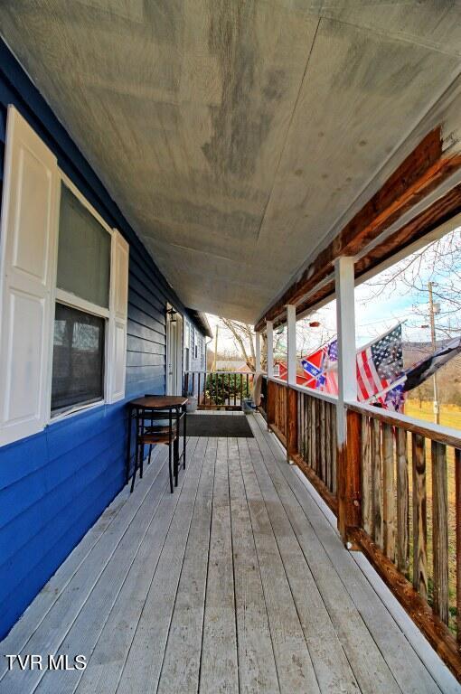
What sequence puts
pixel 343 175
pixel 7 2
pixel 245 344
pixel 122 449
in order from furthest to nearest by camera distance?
pixel 245 344 > pixel 122 449 > pixel 343 175 > pixel 7 2

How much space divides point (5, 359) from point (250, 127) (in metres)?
1.48

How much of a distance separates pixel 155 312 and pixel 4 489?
3.23m

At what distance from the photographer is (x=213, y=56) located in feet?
3.71

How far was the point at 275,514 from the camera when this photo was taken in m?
2.44

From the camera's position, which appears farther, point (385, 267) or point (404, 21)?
point (385, 267)

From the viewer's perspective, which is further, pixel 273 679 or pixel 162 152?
pixel 162 152

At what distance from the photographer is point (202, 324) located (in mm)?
10750

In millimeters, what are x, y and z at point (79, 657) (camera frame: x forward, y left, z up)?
(1225, 603, -1236)

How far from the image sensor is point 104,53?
1199 mm

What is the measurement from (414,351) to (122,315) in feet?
15.0

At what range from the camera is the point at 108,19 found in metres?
1.07

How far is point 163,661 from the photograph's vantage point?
121 cm

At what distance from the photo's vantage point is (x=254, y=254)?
2.98 meters

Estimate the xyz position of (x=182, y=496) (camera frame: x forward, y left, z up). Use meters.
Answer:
(2.73, 0.43, -1.33)

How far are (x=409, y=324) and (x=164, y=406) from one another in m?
3.98

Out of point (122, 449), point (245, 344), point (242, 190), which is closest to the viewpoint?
point (242, 190)

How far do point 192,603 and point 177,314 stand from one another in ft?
18.1

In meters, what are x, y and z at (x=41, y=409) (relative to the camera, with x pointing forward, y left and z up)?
(1.53, 0.94, -0.31)

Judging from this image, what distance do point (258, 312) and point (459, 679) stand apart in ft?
17.3

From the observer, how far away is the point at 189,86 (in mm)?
1277

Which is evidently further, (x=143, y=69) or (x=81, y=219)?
(x=81, y=219)

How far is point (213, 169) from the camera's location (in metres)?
1.78
